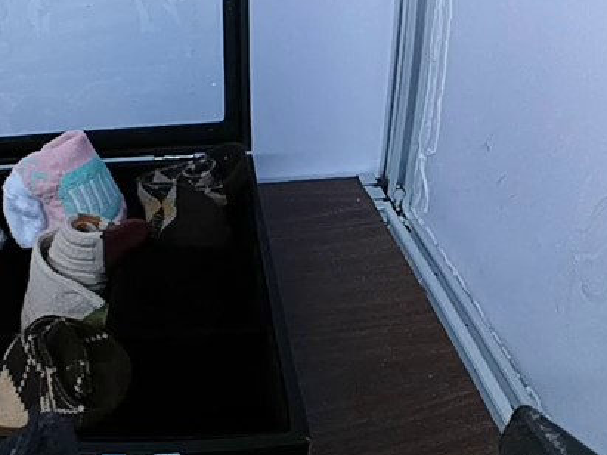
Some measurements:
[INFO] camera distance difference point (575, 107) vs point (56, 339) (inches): 2.3
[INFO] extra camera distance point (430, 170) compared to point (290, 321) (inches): 5.3
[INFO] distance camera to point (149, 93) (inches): 14.4
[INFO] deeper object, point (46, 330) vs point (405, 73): point (405, 73)
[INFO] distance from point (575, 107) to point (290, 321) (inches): 9.0
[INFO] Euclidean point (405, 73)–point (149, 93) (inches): 9.4
